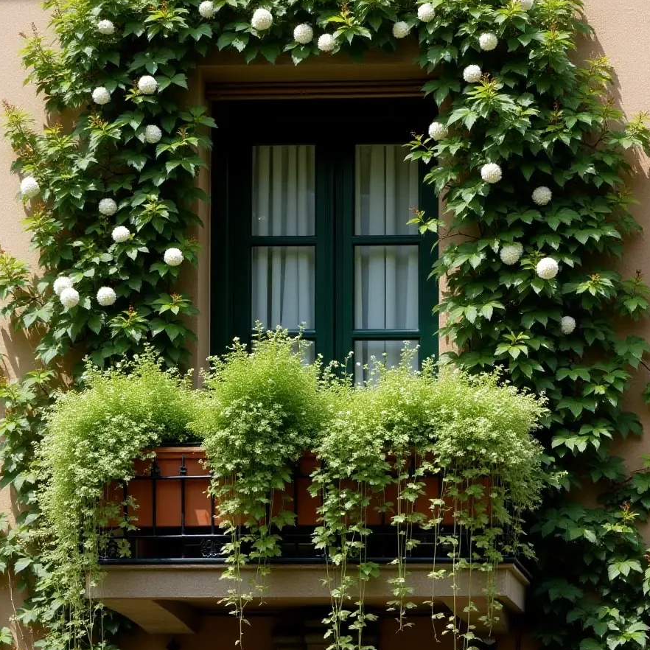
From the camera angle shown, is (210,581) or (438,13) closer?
(210,581)

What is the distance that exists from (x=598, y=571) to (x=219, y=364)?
2.49 metres

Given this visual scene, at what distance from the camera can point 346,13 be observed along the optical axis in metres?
15.6

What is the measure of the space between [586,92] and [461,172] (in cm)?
84

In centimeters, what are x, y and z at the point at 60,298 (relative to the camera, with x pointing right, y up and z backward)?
(-147, 15, -1516)

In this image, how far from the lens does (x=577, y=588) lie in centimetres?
1438

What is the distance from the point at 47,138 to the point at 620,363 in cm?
356

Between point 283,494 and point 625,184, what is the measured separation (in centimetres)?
354

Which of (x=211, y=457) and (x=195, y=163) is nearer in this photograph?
(x=211, y=457)

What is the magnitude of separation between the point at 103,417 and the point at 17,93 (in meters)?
3.67

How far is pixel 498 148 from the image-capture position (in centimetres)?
1514

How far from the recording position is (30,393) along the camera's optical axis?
1535 centimetres

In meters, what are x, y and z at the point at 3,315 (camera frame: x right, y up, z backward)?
(-1.83, 0.06, -15.53)

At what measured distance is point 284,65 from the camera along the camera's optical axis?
630 inches

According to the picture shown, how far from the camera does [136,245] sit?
1537 cm

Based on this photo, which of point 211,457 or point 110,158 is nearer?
point 211,457

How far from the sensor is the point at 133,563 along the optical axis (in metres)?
13.0

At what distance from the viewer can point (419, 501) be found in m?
13.0

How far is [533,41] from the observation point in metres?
15.4

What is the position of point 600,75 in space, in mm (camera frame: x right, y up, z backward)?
(1571, 1420, -15550)

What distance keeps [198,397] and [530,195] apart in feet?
8.76
